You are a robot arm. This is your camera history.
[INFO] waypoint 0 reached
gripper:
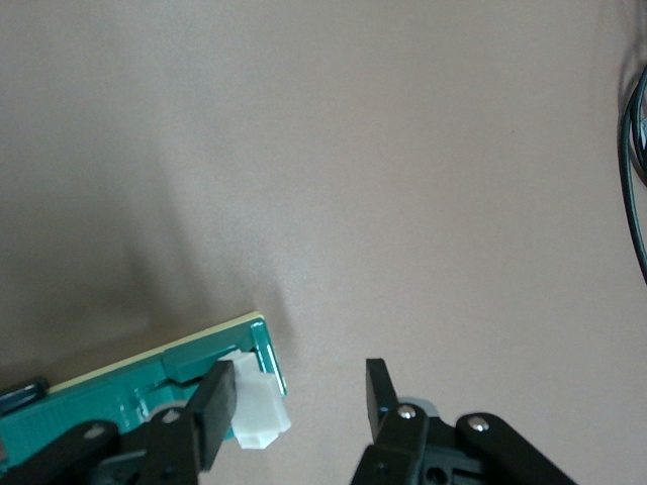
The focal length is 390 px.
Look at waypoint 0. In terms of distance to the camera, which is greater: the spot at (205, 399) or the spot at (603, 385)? spot at (603, 385)
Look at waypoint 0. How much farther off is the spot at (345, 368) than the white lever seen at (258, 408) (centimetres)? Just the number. 10.5
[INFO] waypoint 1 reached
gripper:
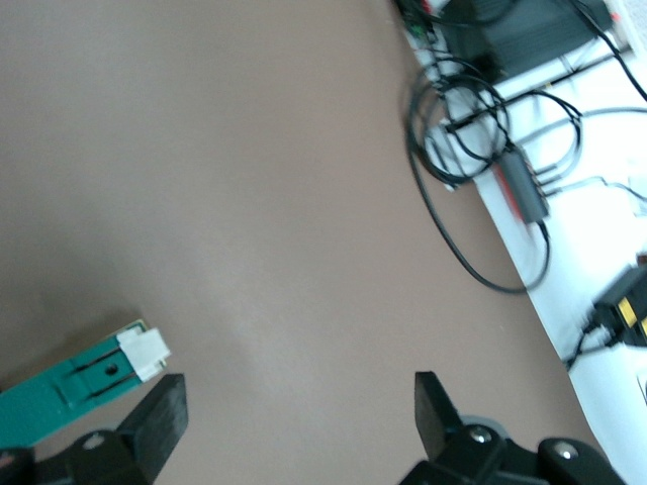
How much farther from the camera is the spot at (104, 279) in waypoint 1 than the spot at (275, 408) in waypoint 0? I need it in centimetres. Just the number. 18.6
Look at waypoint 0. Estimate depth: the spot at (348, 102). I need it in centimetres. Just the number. 24.7
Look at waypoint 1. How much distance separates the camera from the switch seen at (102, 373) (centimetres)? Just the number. 27.8
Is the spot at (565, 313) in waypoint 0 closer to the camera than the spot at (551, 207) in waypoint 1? Yes
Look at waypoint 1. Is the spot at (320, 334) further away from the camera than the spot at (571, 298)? No
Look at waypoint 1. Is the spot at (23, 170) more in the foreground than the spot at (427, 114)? Yes
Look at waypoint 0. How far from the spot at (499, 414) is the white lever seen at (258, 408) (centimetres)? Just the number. 22.0
